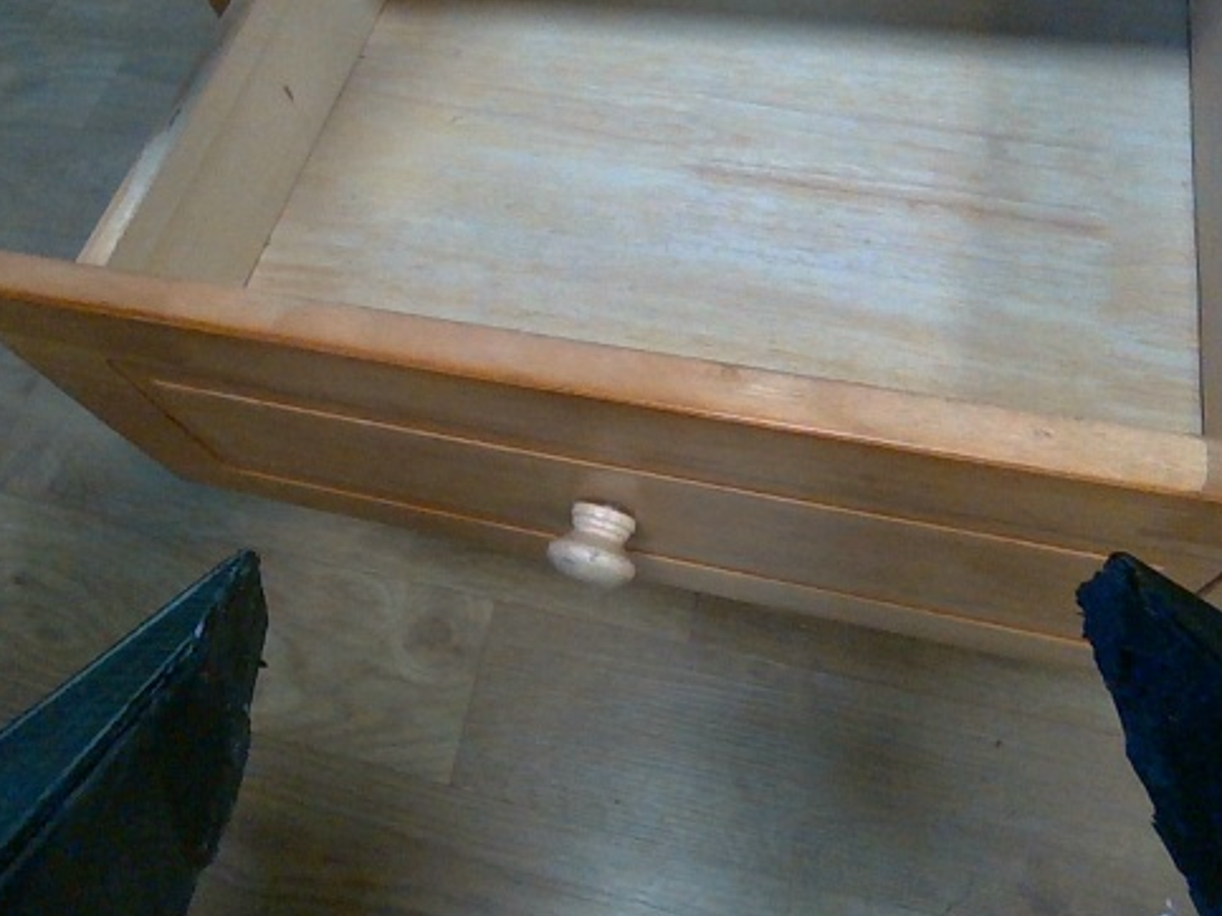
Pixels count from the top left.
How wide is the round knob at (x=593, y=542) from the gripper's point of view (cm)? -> Approximately 2.1 cm
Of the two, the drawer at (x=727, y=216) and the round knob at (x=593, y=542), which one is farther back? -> The drawer
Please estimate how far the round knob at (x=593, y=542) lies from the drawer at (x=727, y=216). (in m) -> Approximately 0.146 m
